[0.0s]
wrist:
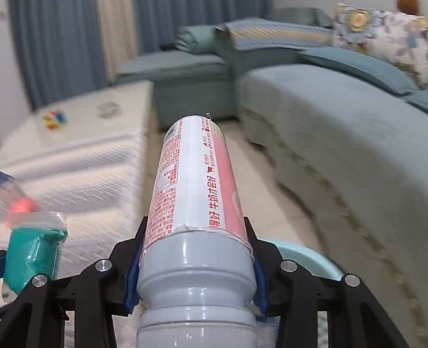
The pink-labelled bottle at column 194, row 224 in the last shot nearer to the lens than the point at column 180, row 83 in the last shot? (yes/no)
yes
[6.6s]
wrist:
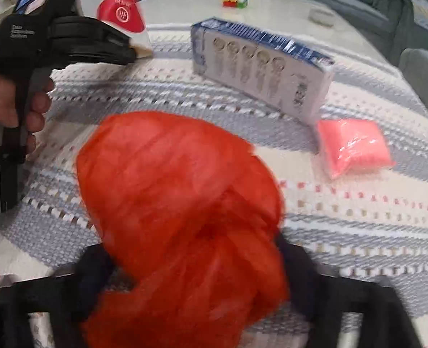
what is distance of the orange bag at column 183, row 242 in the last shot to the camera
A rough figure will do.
7 cm
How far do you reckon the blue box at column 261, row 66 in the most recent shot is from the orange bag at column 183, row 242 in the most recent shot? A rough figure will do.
16 cm
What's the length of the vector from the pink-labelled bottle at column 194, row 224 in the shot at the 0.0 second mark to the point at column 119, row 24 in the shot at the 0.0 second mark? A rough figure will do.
241 cm
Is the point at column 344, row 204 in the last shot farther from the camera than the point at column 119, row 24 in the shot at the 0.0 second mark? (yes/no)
no
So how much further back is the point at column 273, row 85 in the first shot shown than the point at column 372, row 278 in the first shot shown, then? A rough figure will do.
38 cm
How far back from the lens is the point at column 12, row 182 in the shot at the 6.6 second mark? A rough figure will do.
11 cm
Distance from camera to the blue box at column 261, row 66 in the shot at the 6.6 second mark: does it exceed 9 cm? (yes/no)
yes
